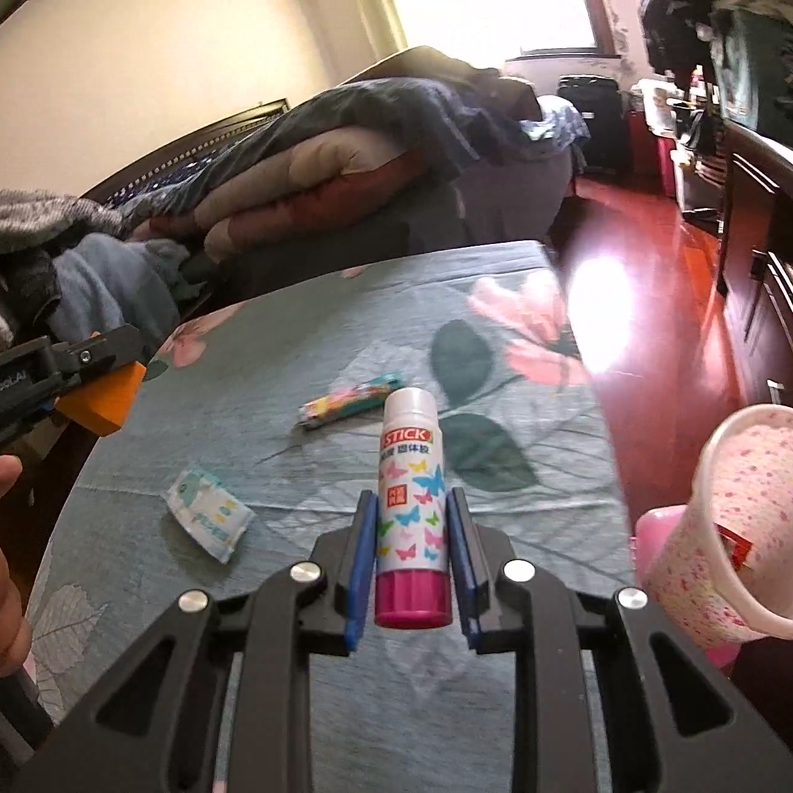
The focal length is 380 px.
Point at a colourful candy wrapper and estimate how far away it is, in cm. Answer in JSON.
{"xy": [349, 403], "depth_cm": 25.8}
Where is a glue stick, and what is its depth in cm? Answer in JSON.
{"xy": [411, 507], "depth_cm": 10.4}
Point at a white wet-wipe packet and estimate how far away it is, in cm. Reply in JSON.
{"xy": [208, 516], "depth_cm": 21.6}
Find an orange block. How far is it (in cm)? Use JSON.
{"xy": [102, 400], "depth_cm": 13.0}
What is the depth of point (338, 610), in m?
0.069
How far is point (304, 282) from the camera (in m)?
0.455
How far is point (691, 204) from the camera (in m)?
1.311
